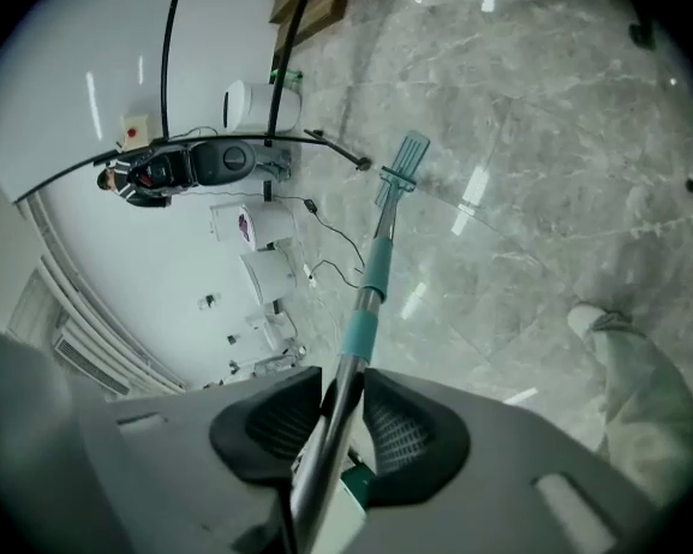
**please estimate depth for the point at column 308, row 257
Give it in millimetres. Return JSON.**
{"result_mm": 1587}

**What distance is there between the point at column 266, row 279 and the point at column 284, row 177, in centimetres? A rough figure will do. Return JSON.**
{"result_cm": 103}

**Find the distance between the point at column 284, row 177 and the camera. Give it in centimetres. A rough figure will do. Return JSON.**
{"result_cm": 142}

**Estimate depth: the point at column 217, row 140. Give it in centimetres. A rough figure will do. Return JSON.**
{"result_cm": 53}

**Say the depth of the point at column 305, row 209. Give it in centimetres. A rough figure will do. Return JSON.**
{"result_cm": 137}

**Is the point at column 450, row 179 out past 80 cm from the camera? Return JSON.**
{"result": false}

